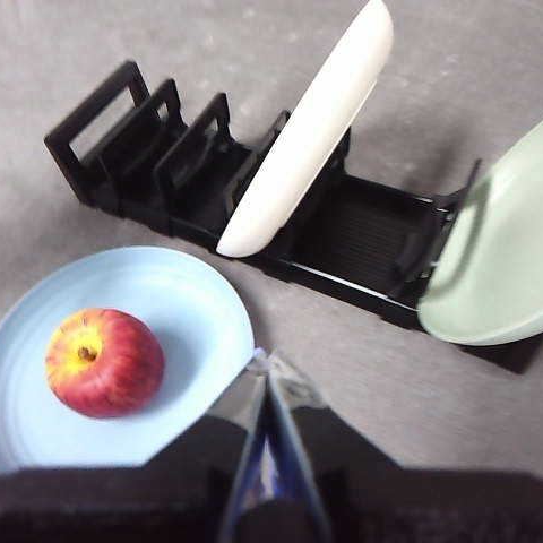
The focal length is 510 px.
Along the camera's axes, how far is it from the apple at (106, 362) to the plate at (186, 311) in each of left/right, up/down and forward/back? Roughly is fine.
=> right: 0.03 m, then up: 0.02 m, then forward: 0.09 m
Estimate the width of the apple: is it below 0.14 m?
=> yes
